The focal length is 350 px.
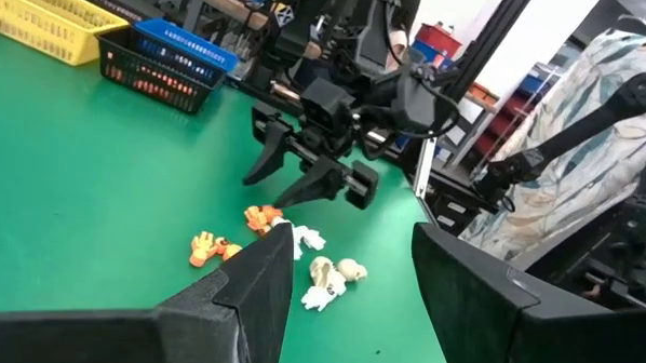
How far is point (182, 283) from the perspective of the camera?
0.894 ft

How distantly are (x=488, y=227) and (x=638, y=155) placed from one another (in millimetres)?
862

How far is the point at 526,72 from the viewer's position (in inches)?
143.18

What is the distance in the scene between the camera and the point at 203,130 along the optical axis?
0.500 m

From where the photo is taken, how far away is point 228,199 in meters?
0.394

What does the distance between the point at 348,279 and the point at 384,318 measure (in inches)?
2.08

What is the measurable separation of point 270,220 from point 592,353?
0.360 m

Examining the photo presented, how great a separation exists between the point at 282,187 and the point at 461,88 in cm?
45.2

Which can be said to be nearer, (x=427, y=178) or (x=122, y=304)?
(x=122, y=304)

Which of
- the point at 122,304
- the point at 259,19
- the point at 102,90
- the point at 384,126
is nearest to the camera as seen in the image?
the point at 122,304

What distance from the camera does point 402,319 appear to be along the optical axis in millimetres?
373

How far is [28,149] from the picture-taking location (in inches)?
12.05

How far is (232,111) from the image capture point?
608mm

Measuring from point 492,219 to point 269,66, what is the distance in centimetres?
197.8

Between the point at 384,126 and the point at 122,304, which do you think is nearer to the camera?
the point at 122,304

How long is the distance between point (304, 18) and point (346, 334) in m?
0.527

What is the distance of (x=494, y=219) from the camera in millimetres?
2186

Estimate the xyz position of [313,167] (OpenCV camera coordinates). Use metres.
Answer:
(-0.010, -0.015, 0.398)

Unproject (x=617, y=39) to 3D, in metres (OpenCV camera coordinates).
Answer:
(1.652, -0.798, 1.948)

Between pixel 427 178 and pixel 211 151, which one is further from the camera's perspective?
pixel 427 178

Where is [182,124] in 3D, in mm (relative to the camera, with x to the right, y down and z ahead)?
(-194, -78, 480)

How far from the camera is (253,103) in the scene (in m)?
0.684

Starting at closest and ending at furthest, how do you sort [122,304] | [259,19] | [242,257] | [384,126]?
[242,257] → [122,304] → [384,126] → [259,19]
